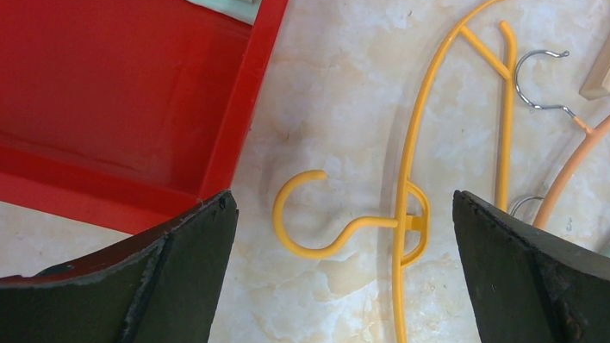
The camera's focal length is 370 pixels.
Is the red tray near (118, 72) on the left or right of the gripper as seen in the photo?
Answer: left
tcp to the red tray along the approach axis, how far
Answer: 12.9 centimeters
